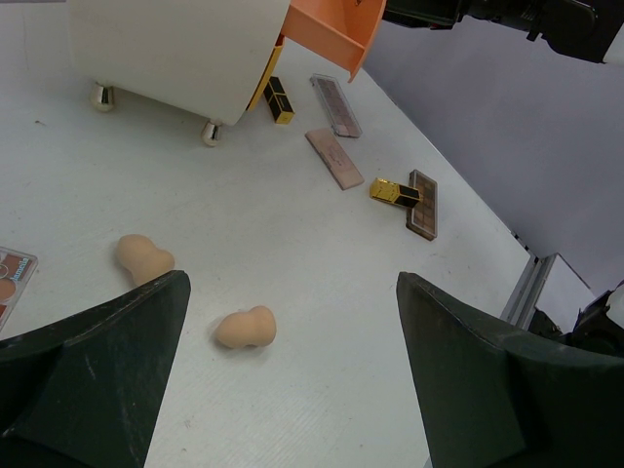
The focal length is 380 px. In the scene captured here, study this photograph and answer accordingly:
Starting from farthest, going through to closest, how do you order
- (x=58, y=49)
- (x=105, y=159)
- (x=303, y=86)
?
(x=303, y=86), (x=58, y=49), (x=105, y=159)

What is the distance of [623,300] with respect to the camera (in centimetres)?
45.3

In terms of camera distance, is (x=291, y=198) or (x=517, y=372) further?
(x=291, y=198)

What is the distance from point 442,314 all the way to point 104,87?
434mm

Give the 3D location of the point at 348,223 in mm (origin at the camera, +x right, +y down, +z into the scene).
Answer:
(60, -19, 529)

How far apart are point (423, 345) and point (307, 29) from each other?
320 mm

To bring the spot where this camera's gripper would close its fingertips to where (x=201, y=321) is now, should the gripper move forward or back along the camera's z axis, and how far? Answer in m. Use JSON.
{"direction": "forward", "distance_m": 0.218}

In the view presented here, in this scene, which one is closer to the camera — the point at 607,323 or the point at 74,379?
the point at 74,379

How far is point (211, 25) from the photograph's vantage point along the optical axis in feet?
1.05

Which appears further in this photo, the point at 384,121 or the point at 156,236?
the point at 384,121

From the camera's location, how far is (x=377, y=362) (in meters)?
0.44

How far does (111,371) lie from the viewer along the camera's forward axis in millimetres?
93

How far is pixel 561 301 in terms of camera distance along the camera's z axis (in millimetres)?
683

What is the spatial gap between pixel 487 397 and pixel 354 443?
1.150 feet

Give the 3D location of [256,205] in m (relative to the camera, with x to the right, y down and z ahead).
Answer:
(-0.058, -0.040, 0.469)

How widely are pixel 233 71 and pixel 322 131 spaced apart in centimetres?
25.3

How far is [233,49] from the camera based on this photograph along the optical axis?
338mm

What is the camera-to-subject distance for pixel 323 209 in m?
0.52

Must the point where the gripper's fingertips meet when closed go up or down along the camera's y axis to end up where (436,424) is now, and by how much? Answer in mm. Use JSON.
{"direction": "down", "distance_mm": 35}

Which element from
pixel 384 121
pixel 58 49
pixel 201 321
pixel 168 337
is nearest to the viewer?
pixel 168 337

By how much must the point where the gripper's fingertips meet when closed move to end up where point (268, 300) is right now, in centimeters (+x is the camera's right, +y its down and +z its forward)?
(-3.4, 5.1, 26.3)

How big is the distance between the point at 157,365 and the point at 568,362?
11.0 centimetres

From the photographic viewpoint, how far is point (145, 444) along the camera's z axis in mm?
113

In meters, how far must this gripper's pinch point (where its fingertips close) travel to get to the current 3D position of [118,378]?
0.07

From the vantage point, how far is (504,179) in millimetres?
756

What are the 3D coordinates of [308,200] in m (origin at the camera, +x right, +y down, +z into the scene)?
(0.005, -0.050, 0.515)

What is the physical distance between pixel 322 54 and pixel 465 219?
43.5 cm
